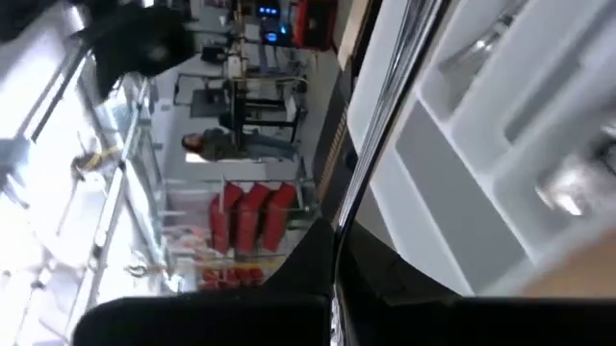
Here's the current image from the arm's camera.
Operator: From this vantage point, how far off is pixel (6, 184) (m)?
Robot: About 2.28m from the camera.
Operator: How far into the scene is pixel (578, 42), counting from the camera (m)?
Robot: About 0.19m.
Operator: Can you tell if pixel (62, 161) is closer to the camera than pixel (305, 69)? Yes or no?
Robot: yes
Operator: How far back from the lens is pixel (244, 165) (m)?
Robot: Looks like 4.02m.
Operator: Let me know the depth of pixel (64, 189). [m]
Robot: Depth: 3.07m.
